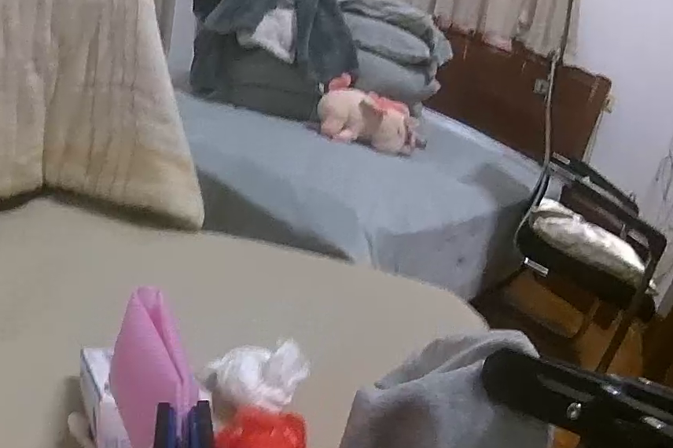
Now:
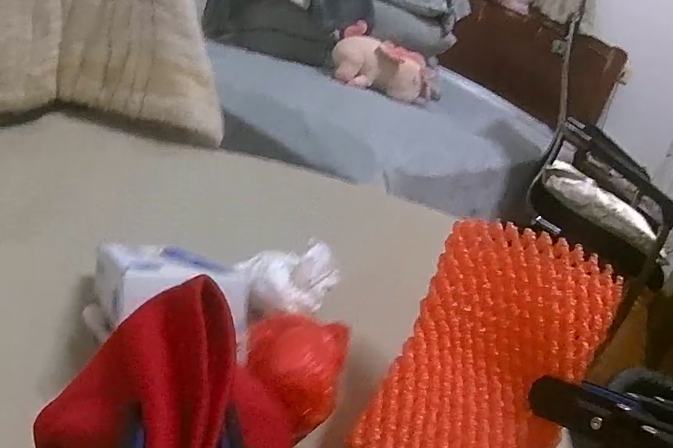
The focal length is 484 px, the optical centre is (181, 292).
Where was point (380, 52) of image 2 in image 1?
[364, 104]
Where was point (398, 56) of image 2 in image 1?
[382, 108]
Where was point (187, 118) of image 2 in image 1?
[168, 203]
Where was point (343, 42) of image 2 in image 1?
[327, 96]
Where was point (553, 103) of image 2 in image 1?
[539, 140]
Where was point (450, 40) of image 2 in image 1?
[434, 86]
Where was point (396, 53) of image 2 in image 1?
[380, 105]
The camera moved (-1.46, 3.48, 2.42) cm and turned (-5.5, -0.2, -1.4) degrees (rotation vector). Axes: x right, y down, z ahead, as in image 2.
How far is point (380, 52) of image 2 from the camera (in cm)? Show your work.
Same point in image 1: (364, 104)
Lens distortion: too large to triangulate
Depth ≈ 111.5 cm
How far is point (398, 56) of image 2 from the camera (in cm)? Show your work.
Same point in image 1: (382, 108)
Lens distortion: too large to triangulate
Depth ≈ 110.8 cm
